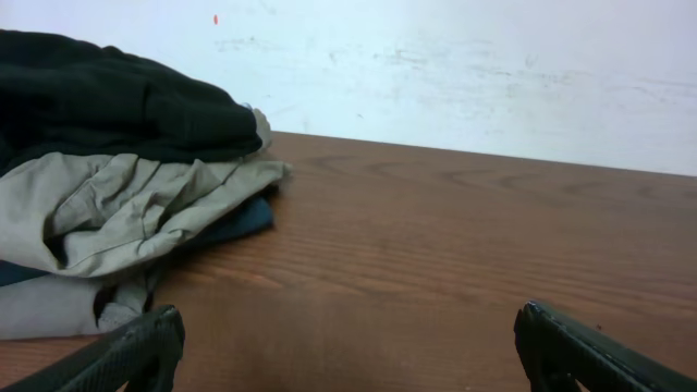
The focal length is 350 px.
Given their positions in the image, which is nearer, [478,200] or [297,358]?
[297,358]

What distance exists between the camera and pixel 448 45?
0.545m

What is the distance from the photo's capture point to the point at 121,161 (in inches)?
10.72

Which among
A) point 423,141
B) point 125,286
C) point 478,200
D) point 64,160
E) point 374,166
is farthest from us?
point 423,141

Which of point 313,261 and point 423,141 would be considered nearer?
point 313,261

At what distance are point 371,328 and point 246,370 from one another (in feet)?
0.334

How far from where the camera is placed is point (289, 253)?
1.174 feet

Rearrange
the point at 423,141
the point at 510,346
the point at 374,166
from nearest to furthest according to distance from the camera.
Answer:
the point at 510,346
the point at 374,166
the point at 423,141

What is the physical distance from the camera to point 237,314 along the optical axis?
0.289 metres

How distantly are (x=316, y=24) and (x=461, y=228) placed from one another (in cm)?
36.8

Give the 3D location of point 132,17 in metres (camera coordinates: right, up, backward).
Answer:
(-0.333, 0.271, -0.531)

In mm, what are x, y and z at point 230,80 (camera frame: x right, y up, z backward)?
(-198, 190, -575)

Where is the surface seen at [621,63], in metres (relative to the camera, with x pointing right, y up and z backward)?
(0.428, 0.211, -0.555)

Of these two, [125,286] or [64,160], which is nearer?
[64,160]

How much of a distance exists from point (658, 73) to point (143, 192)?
0.741m

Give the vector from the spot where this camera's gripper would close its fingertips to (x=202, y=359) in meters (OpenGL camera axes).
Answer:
(-0.107, -0.084, -0.158)

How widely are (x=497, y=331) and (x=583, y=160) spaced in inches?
19.00

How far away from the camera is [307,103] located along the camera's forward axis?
59.2 centimetres

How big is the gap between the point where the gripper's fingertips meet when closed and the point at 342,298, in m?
0.227

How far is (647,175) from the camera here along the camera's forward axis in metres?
0.627

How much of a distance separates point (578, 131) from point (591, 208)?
0.577 feet

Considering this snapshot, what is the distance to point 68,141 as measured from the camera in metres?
0.268

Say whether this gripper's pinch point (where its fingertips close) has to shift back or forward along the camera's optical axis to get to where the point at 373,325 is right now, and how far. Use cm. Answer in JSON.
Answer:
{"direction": "forward", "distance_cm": 20.1}

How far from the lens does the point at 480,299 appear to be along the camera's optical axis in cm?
33.2

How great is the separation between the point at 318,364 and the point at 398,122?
17.30 inches

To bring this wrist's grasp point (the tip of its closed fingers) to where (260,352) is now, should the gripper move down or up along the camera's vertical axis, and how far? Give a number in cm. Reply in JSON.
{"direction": "down", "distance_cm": 8.3}

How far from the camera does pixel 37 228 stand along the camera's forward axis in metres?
0.199
